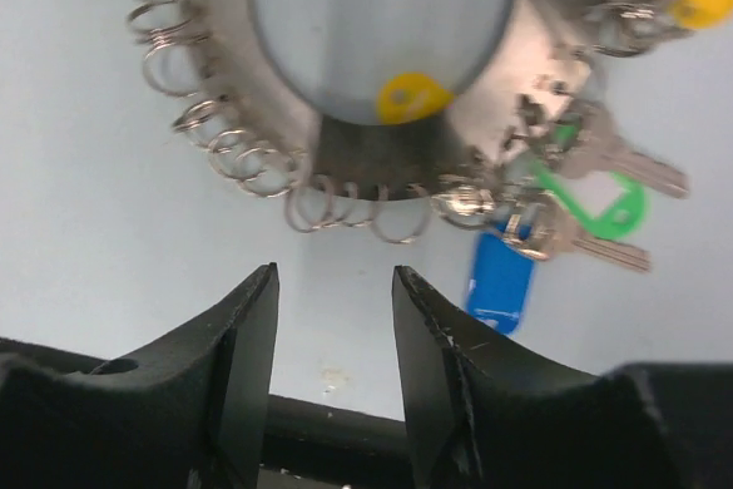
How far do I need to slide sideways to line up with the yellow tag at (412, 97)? Right by 27 millimetres
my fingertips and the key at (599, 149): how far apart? Around 101 millimetres
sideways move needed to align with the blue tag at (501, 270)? Right by 63 millimetres
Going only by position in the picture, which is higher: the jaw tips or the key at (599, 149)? The key at (599, 149)
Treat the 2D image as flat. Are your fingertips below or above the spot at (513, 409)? Above
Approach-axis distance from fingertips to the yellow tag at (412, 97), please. Around 59 millimetres
